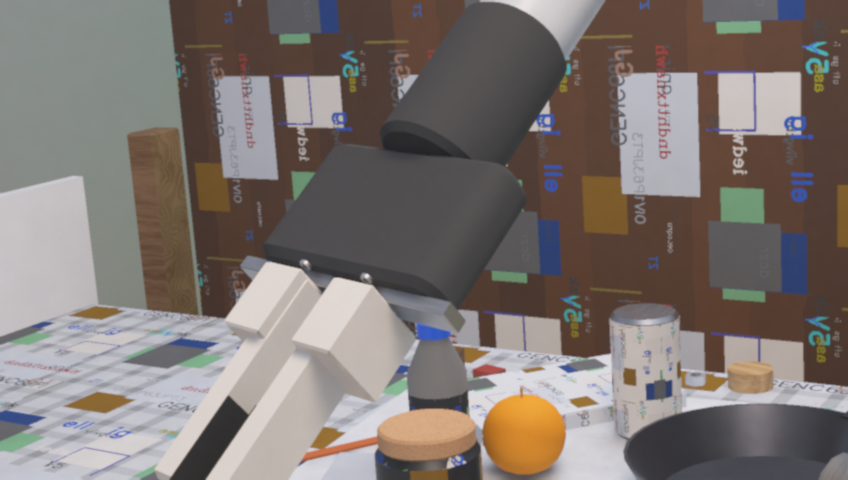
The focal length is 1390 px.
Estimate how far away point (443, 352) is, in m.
1.21
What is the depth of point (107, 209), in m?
4.56
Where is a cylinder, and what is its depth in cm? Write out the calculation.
Pixel: (750, 377)
Edge pixels: (728, 377), (772, 377)
Apparent size = 772 - 728 = 44 px
Physical size ≈ 4.5 cm
Depth = focal length × physical size / apparent size = 1390 × 4.5 / 44 = 142.2 cm
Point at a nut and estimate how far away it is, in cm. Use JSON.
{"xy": [695, 379], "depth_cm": 147.9}
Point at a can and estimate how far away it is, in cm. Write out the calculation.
Pixel: (644, 365)
Edge pixels: (612, 372), (680, 369)
Apparent size = √((680 - 612)² + (372 - 369)²) = 68 px
Physical size ≈ 6.4 cm
Depth = focal length × physical size / apparent size = 1390 × 6.4 / 68 = 130.8 cm
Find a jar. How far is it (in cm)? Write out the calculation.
Pixel: (428, 447)
Edge pixels: (378, 444), (479, 444)
Apparent size = 479 - 378 = 101 px
Physical size ≈ 7.4 cm
Depth = focal length × physical size / apparent size = 1390 × 7.4 / 101 = 101.8 cm
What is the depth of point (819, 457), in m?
1.24
